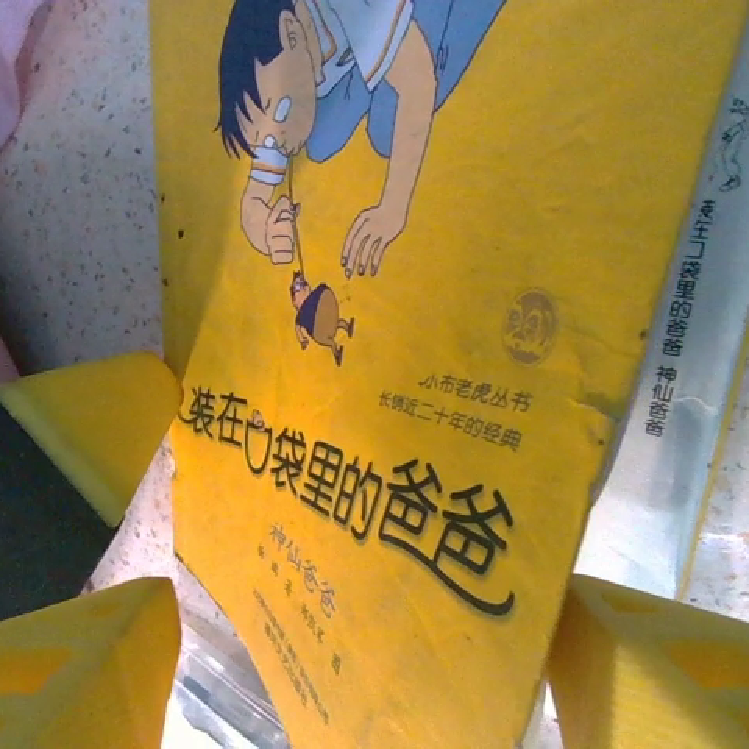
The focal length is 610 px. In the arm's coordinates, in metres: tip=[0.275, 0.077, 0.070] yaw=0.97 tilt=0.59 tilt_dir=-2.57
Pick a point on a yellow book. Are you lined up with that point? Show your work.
Yellow book: pixel (425, 202)
Where the gripper would land: (398, 568)
Offset right in the image: about 0.000 m
Offset up in the image: about 0.060 m
Image right, in the arm's axes = (cos(yaw), sin(yaw)) = (cos(0.97), sin(0.97)) = (0.565, 0.825)
Image up, in the arm's axes = (-sin(yaw), cos(yaw)) = (-0.825, 0.565)
Move = offset right * image right + offset up * image up = 0.000 * (0.565, 0.825) + 0.060 * (-0.825, 0.565) = (-0.049, 0.034) m
New position = tip + move = (0.275, 0.077) + (-0.049, 0.034) = (0.226, 0.111) m
Length of the move = sqrt((-0.049)^2 + 0.034^2) = 0.060 m
Lined up (within 0.02 m)? 0.060 >= 0.02, so no
